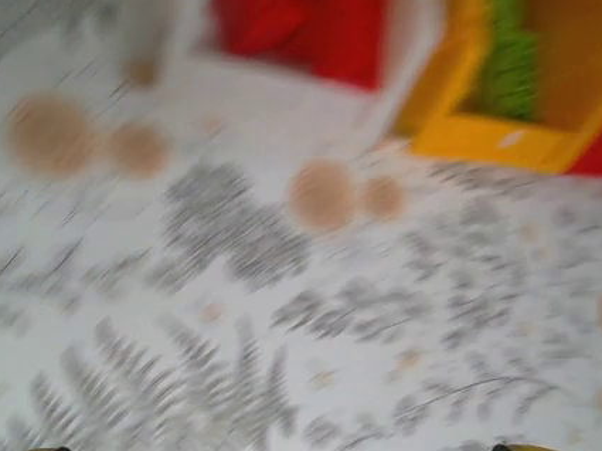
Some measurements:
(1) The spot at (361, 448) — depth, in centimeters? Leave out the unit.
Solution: 31.3
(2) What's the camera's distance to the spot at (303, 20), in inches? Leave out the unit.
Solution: 11.1
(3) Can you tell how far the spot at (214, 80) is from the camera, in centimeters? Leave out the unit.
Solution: 25.6
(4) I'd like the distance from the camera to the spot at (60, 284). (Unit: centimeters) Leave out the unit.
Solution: 25.3
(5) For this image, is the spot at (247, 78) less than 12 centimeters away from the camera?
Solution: no
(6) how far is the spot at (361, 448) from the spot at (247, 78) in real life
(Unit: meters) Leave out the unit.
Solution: 0.213
